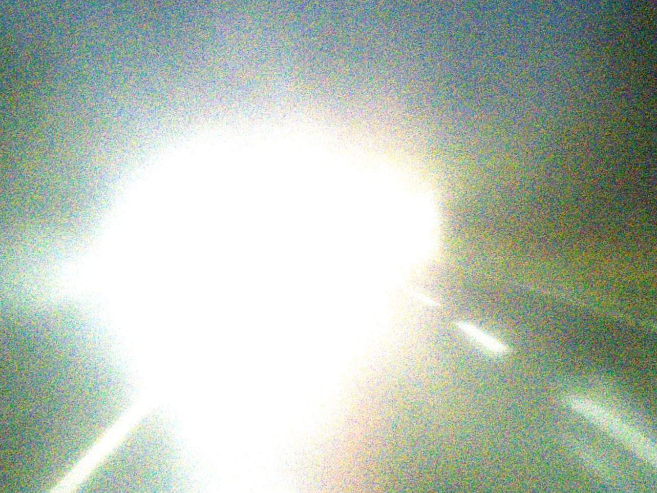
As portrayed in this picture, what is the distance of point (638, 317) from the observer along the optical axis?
546 inches

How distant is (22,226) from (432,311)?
93.9 ft

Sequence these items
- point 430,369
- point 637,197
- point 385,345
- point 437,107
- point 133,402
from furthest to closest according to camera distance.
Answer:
point 437,107, point 637,197, point 385,345, point 430,369, point 133,402

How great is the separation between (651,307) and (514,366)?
20.9 feet

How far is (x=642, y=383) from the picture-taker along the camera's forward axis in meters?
8.01

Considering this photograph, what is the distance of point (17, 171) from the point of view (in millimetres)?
38021

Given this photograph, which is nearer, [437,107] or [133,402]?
[133,402]

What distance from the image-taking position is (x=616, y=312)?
49.0ft

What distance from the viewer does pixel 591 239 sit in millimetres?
30938

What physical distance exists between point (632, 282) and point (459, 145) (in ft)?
112

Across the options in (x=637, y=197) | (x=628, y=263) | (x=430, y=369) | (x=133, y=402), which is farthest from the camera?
(x=637, y=197)

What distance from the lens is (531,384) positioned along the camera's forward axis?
8.05m

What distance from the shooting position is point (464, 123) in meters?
56.3

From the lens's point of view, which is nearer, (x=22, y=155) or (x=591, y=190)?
(x=591, y=190)

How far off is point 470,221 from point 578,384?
4962cm

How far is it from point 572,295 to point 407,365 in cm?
1049

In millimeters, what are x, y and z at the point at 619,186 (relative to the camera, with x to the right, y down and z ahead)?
(10166, -2007, 28707)

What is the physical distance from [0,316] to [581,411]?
9.93 metres

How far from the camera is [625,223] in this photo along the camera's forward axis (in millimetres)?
28837

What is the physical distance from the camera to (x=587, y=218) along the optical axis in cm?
3289

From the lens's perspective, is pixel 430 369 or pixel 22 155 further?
pixel 22 155

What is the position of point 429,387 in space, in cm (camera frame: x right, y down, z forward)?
(97, 128, 795)

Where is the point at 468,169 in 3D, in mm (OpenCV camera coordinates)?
(9662, -5012, 56614)
